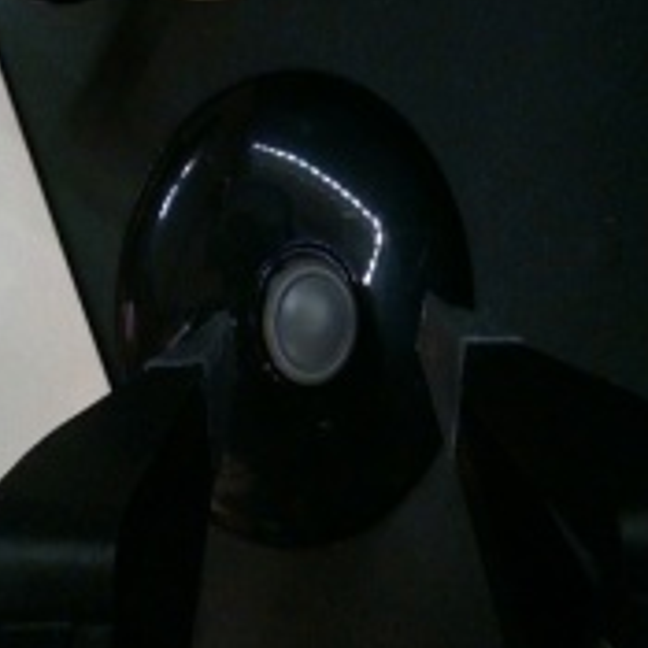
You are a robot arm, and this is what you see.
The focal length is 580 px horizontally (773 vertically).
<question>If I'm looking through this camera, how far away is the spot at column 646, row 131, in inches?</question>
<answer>The camera is 7.1 inches from the spot at column 646, row 131.</answer>
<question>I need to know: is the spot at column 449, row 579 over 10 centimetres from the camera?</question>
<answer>yes</answer>
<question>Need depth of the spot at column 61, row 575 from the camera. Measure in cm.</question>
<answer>7.1 centimetres from the camera.</answer>
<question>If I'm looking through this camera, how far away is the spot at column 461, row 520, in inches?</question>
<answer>About 7.2 inches from the camera.</answer>
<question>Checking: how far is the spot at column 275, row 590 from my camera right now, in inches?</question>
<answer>Depth: 7.1 inches.</answer>
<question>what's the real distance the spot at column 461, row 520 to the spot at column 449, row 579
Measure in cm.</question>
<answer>roughly 1.4 centimetres</answer>
